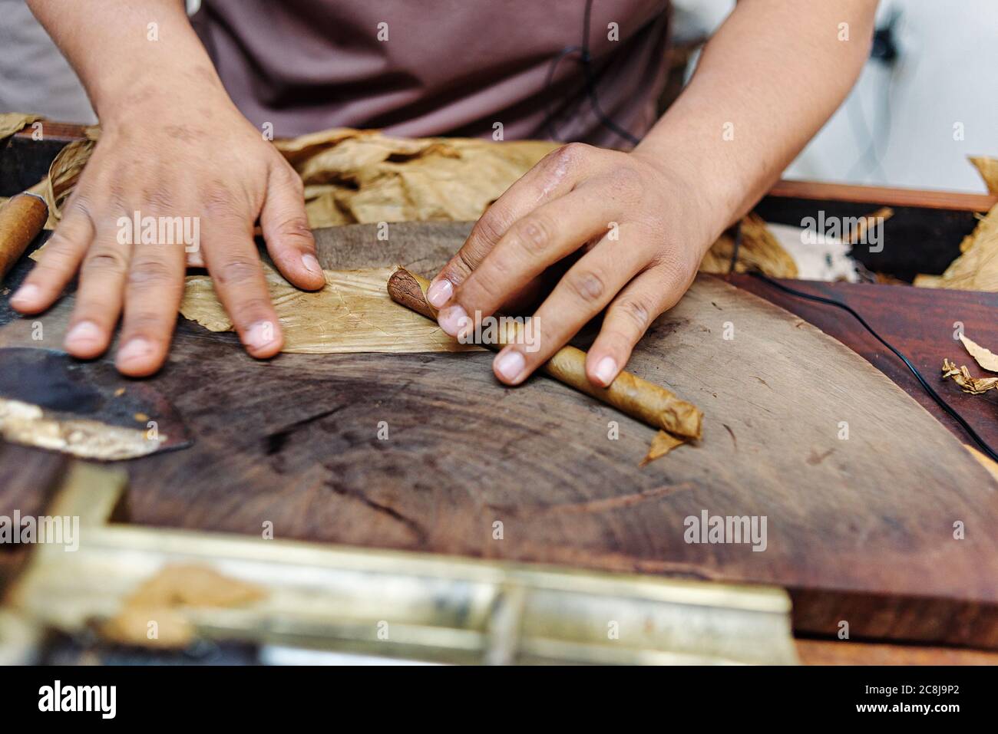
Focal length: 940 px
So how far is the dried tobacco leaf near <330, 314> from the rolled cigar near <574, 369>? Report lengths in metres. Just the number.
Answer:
0.137
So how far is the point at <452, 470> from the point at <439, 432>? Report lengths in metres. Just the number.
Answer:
0.027
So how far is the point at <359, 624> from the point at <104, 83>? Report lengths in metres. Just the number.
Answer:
0.381
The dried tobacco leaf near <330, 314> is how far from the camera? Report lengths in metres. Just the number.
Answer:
0.501
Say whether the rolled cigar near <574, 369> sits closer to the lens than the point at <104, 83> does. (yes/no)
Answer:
yes
